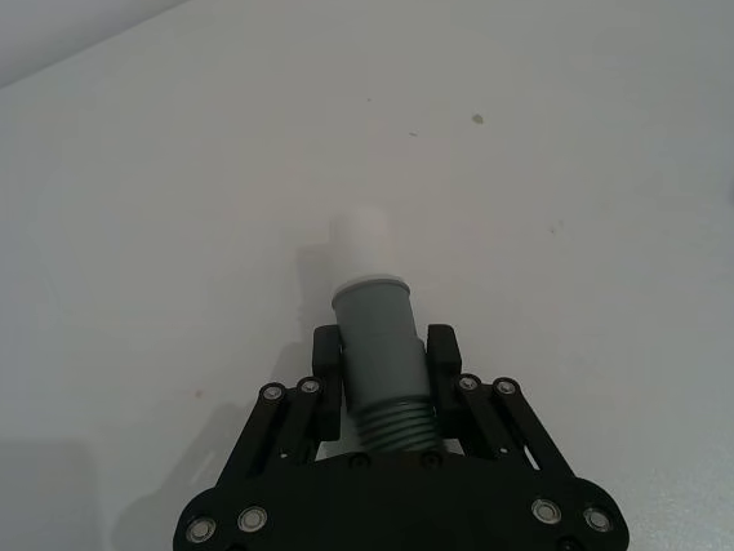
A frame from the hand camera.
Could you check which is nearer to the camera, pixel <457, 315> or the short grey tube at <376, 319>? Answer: short grey tube at <376, 319>
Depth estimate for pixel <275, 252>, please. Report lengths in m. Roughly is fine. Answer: 0.20
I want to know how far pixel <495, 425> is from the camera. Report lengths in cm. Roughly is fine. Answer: 13
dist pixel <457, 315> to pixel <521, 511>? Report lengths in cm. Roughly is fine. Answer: 9
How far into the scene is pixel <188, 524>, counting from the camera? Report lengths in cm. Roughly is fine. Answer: 9
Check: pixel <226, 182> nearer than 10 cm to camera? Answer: Nope
